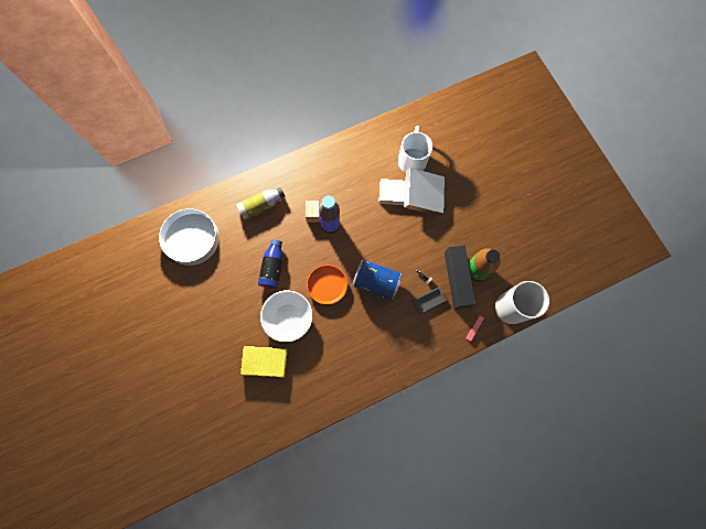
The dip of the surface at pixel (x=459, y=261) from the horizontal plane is 0 degrees.
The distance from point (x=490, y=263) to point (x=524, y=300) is 180 millimeters.
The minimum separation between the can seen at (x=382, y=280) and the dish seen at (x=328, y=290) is 15 millimeters.
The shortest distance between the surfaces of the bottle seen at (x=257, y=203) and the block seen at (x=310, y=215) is 58 millimeters.
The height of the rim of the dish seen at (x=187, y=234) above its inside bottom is 34 millimeters.
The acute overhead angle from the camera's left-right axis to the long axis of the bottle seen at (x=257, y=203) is 28 degrees.
